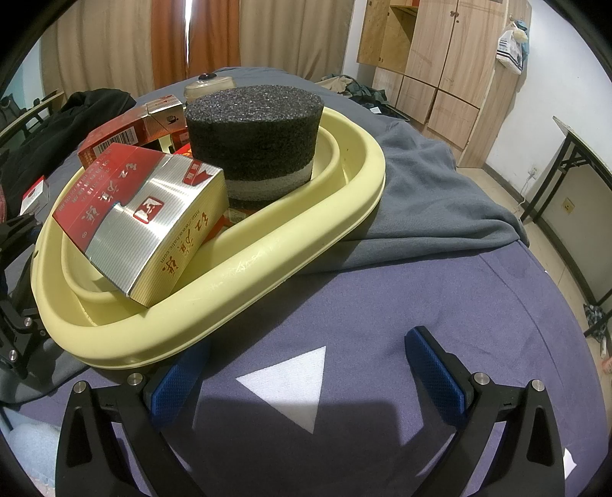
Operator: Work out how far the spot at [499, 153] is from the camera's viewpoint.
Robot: 128 cm
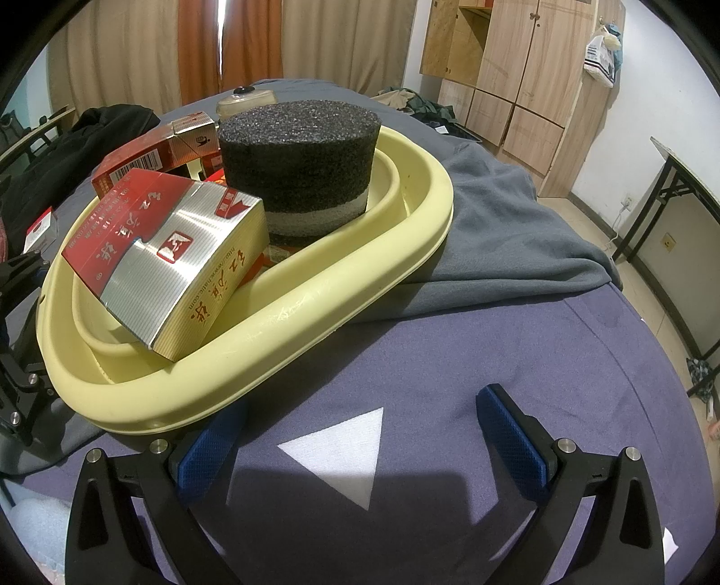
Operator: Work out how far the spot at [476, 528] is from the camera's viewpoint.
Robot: 8 cm
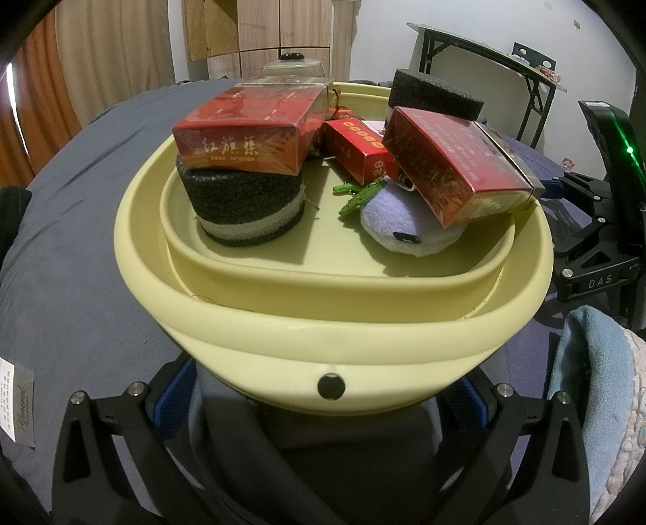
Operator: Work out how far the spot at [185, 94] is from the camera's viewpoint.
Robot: 31 cm
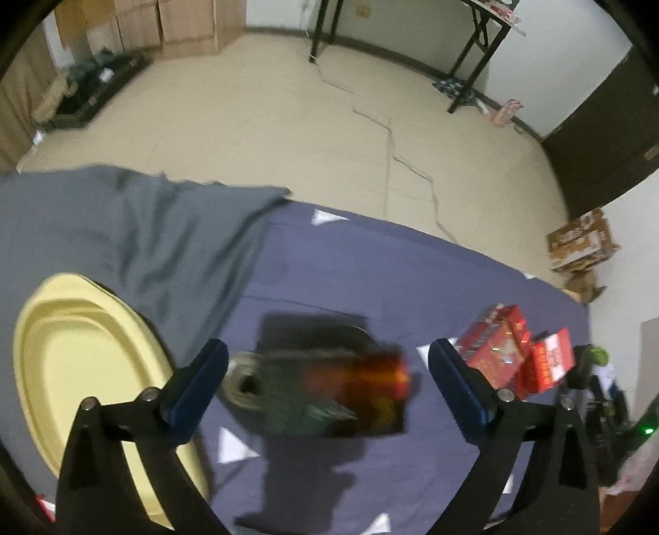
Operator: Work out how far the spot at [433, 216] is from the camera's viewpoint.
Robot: 87 cm
